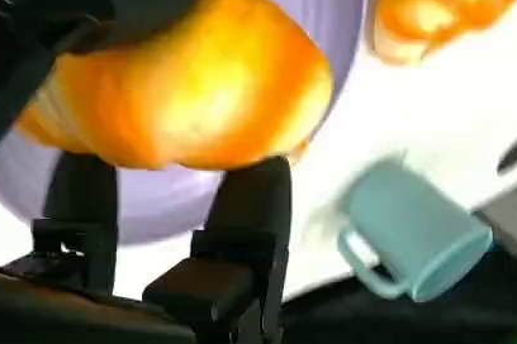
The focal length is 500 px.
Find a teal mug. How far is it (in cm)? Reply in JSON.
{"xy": [423, 237], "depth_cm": 36.0}
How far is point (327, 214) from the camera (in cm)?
41.9
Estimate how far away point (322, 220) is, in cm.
42.1
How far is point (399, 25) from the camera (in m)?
0.270
